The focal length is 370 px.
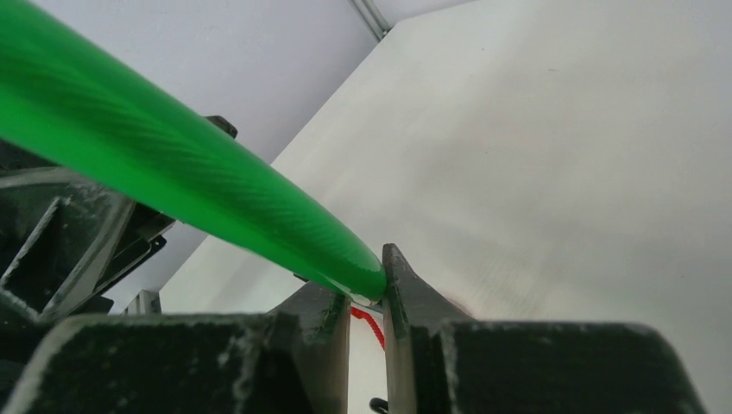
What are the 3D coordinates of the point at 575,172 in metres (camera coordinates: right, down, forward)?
(0.160, -0.027, 0.286)

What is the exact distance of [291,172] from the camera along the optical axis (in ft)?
2.032

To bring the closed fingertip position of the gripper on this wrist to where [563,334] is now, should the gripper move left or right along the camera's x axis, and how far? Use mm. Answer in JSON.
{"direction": "right", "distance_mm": 18}

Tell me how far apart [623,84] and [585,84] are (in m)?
0.033

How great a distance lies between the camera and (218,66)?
68.1 cm

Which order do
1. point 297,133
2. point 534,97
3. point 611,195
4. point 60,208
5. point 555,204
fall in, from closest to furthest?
point 60,208, point 611,195, point 555,204, point 534,97, point 297,133

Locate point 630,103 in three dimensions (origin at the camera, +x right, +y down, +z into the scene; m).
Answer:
(0.209, -0.084, 0.294)

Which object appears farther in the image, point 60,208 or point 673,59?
point 673,59

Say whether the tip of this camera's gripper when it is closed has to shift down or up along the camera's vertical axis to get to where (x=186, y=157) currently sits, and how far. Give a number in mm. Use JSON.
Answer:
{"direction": "up", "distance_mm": 25}

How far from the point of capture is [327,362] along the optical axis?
0.063 metres

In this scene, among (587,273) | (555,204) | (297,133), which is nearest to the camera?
(587,273)

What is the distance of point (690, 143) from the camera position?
0.804 ft

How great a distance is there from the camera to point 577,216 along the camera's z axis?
262mm

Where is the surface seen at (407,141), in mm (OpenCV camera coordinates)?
(48, -81, 460)

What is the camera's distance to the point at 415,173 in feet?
1.343

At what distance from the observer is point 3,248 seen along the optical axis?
160 millimetres

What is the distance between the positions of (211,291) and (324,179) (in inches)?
8.93

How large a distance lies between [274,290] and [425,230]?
0.198 m

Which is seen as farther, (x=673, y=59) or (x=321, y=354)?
(x=673, y=59)

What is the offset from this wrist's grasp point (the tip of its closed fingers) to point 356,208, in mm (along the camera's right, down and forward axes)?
(-15, -17, 287)

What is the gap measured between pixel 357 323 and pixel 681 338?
0.220 meters

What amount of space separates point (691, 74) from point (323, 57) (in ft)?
2.115

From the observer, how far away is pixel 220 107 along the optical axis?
699 millimetres

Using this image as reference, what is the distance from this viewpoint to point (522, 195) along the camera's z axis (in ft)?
0.994

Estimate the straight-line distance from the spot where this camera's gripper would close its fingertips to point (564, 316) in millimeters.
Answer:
151

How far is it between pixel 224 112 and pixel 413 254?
53.4cm

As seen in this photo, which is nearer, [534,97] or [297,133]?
[534,97]
